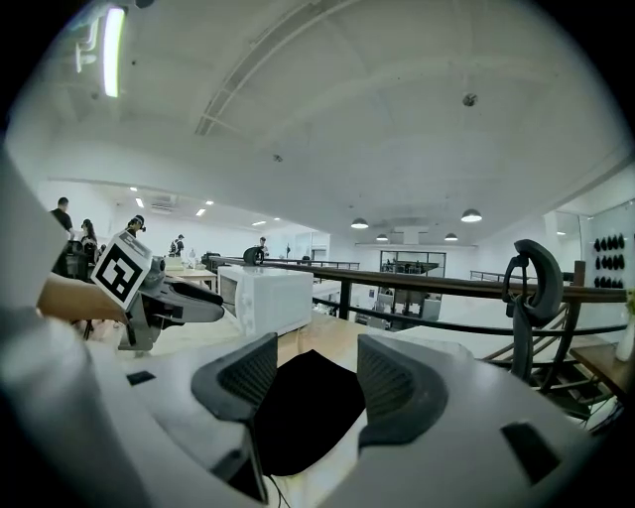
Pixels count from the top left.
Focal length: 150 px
**The point at (372,212) is how far from the camera in m?**
About 5.23 m.

**How far is the point at (360,172) from me, looking through this camera in m?**
Approximately 3.26 m.

**How far does the camera sit from the point at (311,215) in m?**
I'd say 4.74 m.

**Give me the depth of the point at (331,161). Answer in m.**
It's roughly 2.95 m from the lens.

